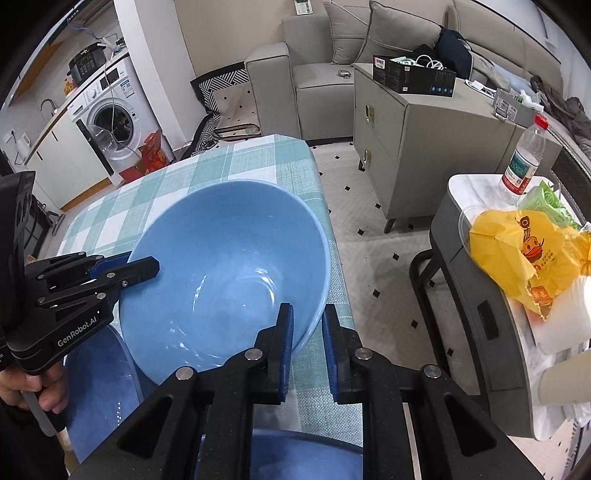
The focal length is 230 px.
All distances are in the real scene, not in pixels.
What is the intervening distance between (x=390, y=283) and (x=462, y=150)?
1.471 ft

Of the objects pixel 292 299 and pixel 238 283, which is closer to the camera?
pixel 292 299

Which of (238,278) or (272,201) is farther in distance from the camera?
(238,278)

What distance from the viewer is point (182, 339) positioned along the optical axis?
0.528 feet

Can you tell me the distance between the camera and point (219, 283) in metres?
0.21

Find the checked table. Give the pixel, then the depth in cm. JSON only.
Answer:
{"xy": [259, 162], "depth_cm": 33.6}

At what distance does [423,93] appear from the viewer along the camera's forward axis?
1.198 feet

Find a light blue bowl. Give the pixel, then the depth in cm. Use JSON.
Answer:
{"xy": [221, 250], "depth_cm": 20.9}

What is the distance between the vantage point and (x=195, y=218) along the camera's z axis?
0.624 ft

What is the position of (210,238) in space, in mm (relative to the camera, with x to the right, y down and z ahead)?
(-91, -16, 203)

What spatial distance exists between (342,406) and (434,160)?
54.4 centimetres

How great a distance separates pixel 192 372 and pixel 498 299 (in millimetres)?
433

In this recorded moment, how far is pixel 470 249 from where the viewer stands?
29.8cm

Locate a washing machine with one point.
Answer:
[115,122]

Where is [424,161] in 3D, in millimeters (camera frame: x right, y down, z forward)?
(286, -227, 459)

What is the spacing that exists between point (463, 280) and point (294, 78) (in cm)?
109.1

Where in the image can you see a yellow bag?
(517, 250)

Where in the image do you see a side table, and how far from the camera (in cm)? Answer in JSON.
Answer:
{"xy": [461, 191], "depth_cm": 37.9}

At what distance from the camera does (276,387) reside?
0.07 m

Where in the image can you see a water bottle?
(524, 162)

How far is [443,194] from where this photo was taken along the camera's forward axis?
1.809 feet

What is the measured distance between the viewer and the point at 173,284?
0.18 m

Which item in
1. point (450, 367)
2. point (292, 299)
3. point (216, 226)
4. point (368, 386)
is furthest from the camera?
point (450, 367)
